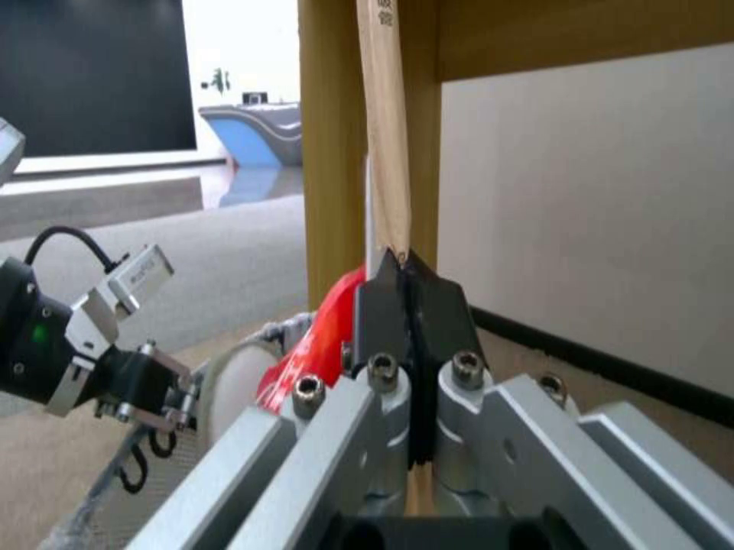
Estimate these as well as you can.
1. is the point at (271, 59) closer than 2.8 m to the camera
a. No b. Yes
a
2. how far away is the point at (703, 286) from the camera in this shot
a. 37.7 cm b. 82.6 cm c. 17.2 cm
b
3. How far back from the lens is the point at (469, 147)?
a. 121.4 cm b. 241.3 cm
a
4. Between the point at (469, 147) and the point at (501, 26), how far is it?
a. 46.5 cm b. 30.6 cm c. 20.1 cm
a
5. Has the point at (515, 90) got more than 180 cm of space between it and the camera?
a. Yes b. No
b
